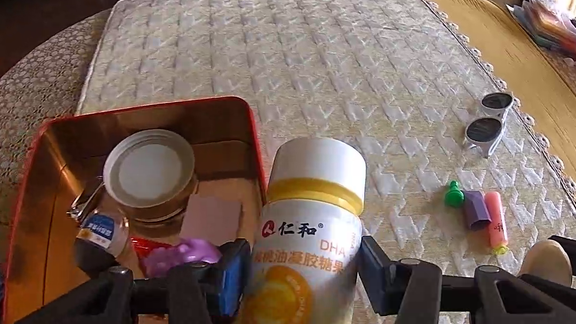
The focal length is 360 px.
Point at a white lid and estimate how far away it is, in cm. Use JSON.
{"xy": [322, 158], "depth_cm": 14.4}
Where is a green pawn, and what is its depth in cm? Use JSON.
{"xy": [453, 198], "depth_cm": 30.0}
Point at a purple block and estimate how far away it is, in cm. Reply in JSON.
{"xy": [475, 211], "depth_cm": 28.5}
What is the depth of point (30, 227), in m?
0.209
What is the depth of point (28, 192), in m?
0.212
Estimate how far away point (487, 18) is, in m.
0.561
